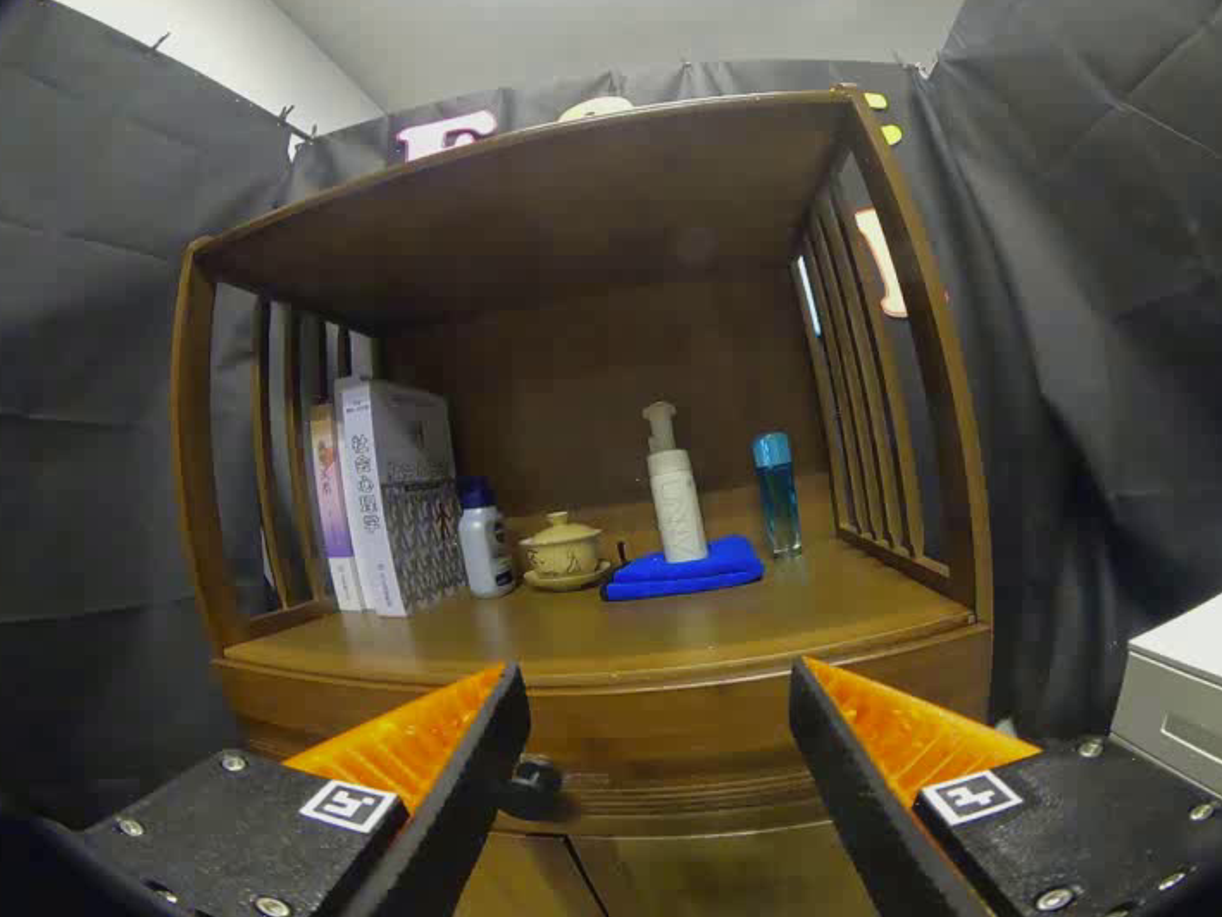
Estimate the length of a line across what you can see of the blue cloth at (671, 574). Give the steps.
Physical size ≈ 14.8 cm
Edges: (604, 591), (755, 555)
Size in pixels = √((755 − 604)² + (591 − 555)²) = 155 px
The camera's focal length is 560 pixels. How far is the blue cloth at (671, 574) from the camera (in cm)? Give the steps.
Depth = focal length × physical size ÷ size in pixels = 560 × 14.8 ÷ 155 = 53.5 cm
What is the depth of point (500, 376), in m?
0.74
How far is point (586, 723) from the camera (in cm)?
28.1
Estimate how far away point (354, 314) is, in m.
0.62
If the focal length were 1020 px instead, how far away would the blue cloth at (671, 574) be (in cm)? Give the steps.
Depth = focal length × physical size ÷ size in pixels = 1020 × 14.8 ÷ 155 = 97.4 cm
